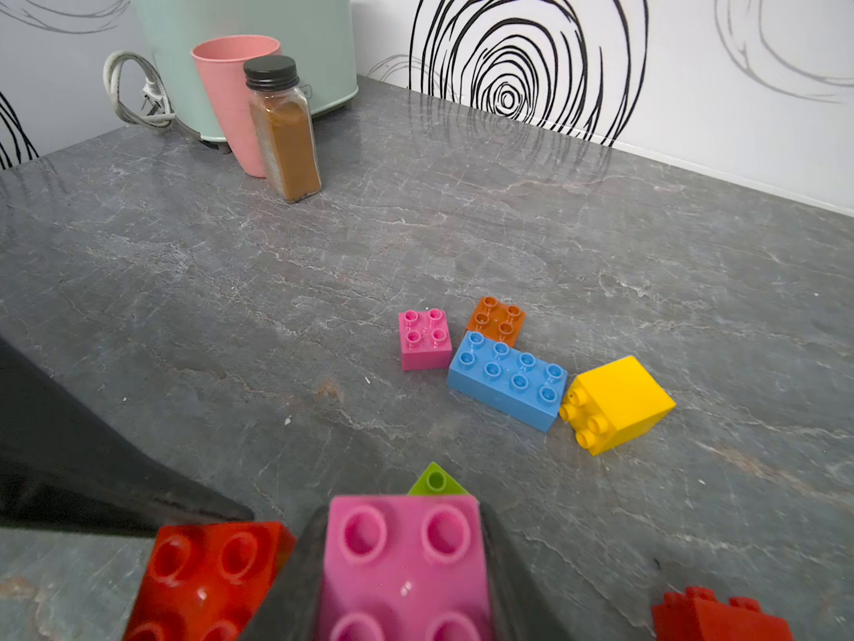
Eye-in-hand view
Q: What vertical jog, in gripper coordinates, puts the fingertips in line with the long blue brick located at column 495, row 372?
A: Down by 3.2 cm.
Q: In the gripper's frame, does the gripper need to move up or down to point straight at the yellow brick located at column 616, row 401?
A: Down.
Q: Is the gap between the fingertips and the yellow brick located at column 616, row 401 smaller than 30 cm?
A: Yes.
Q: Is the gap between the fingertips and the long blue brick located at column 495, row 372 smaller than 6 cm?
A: No.
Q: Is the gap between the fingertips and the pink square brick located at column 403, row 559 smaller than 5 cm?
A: Yes.
